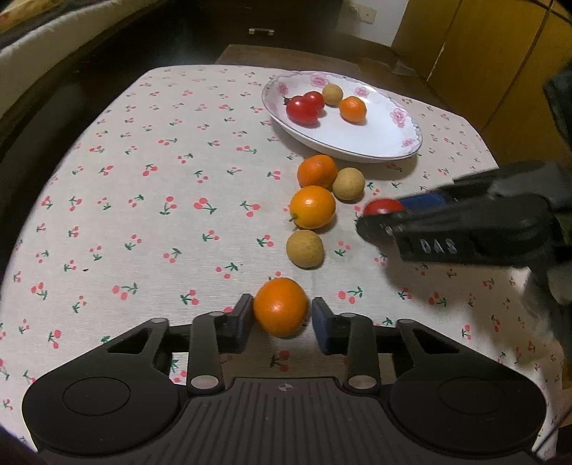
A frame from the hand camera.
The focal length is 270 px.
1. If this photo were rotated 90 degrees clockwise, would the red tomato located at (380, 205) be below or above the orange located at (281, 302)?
Below
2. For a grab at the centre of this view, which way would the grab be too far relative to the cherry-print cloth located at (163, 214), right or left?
Right
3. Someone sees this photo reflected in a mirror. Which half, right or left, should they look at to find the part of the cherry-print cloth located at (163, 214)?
Right
